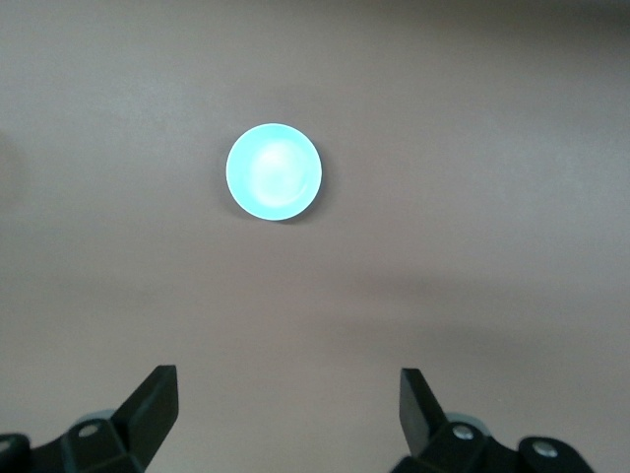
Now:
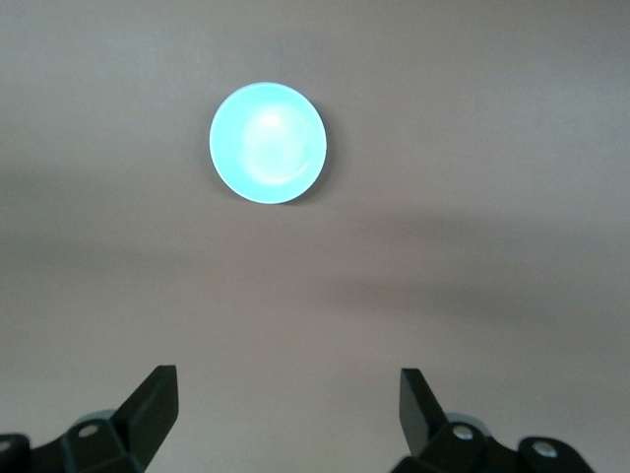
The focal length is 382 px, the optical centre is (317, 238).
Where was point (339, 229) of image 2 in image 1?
[328, 246]
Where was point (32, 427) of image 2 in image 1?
[32, 427]
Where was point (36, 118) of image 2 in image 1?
[76, 143]
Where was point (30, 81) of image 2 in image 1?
[75, 113]
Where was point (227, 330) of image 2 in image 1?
[226, 335]
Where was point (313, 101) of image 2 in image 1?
[311, 139]
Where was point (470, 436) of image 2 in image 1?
on the gripper
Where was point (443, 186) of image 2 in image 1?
[415, 213]
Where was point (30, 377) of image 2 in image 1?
[33, 379]
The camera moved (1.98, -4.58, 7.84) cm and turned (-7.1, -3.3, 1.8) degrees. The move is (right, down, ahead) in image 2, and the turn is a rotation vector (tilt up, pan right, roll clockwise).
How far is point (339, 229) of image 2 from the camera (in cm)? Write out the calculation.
Same point in image 1: (328, 246)
Lens distortion: small
Corrected for the turn = (328, 246) rotated by (7.1, 3.3, -1.8) degrees = (350, 198)
Disparity in y = 198 − 229 = -31 px
Pixels from centre = 198 − 238 = -40 px
Depth = (focal length × move down − pixels from centre × move ahead) / disparity = (382 × (-4.58) − (-40) × 7.84) / (-31) = (-1749.56 − (-313.6)) / (-31) = -1435.96 / (-31) = 46.3 cm
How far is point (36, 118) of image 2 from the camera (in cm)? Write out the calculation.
Same point in image 1: (76, 143)
Lens distortion: small
Corrected for the turn = (76, 143) rotated by (7.1, 3.3, -1.8) degrees = (94, 103)
Disparity in x = 94 − 36 = 58 px
Pixels from centre = 94 − 317 = -223 px
Depth = (focal length × move right − pixels from centre × move ahead) / disparity = (382 × 1.98 − (-223) × 7.84) / 58 = (756.36 − (-1748.32)) / 58 = 2504.68 / 58 = 43.2 cm
